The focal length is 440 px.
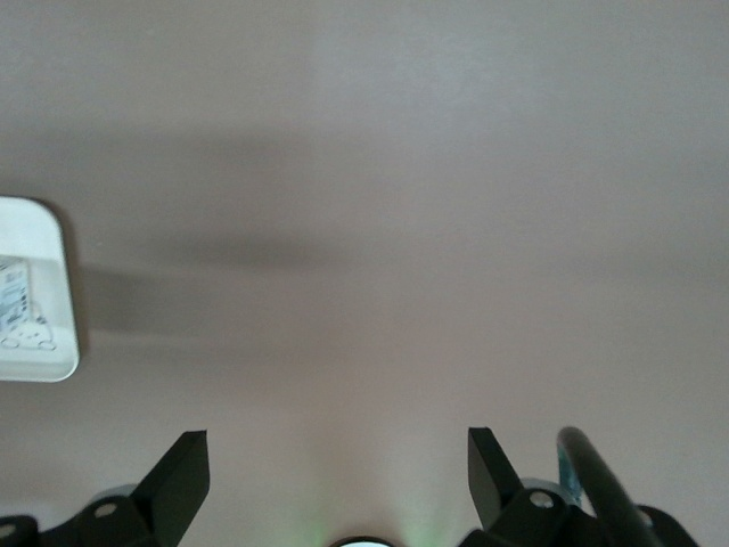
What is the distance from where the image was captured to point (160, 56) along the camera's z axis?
0.42 m

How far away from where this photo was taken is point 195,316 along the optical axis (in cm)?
51.1

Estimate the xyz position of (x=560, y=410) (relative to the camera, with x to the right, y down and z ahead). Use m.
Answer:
(0.257, 0.180, 0.581)

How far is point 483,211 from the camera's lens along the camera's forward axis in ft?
1.58

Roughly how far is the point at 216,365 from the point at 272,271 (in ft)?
0.47

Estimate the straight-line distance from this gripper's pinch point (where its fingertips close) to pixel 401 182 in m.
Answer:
0.35

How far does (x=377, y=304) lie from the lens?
516 mm

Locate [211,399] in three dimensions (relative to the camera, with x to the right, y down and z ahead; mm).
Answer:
(-196, 156, 550)

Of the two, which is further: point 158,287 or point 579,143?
point 158,287

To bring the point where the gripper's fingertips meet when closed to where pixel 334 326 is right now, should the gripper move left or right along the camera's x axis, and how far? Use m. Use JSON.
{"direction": "left", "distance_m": 0.028}

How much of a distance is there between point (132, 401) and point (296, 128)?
1.285 feet

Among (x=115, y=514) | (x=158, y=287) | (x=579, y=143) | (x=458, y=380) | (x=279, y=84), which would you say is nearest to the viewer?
(x=115, y=514)

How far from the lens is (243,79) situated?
42.7 centimetres

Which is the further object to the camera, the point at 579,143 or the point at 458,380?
the point at 458,380

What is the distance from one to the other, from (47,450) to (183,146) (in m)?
0.44

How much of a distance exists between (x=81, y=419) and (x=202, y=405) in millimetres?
155

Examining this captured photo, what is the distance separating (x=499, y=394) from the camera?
22.34 inches

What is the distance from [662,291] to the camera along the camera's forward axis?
52.7 centimetres

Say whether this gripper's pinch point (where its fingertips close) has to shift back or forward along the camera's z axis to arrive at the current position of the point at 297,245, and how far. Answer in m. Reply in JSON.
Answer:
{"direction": "forward", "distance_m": 0.323}

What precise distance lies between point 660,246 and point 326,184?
1.280 ft

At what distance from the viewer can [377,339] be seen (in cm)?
53.2

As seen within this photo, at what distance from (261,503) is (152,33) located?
58.5cm

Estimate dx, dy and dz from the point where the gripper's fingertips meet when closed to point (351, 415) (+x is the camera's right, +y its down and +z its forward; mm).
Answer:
(-10, 121, 404)

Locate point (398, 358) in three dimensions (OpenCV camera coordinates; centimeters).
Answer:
(3.8, 10.2, 54.2)

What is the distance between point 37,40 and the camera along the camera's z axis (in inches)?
16.05

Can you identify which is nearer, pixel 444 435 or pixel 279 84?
pixel 279 84

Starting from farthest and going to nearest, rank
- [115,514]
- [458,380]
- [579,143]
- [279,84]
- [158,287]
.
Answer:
[458,380] > [158,287] > [579,143] > [279,84] > [115,514]
